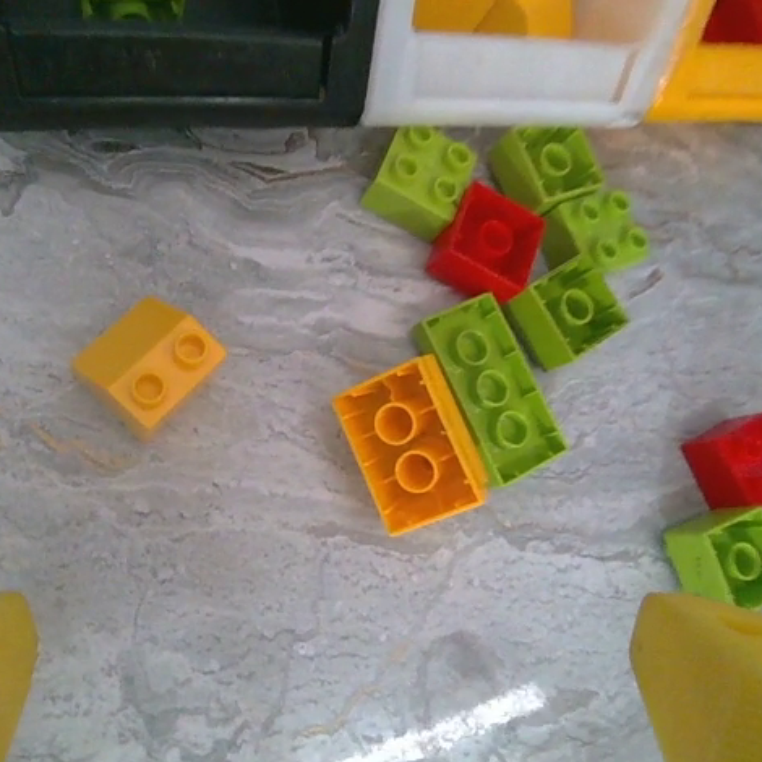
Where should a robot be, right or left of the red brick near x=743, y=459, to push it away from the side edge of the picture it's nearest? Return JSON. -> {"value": "right"}
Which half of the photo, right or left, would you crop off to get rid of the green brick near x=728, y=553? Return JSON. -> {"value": "right"}
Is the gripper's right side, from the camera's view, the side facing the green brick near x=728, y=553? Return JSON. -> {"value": "yes"}
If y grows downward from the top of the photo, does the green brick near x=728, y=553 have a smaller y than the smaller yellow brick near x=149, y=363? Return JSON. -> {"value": "no"}
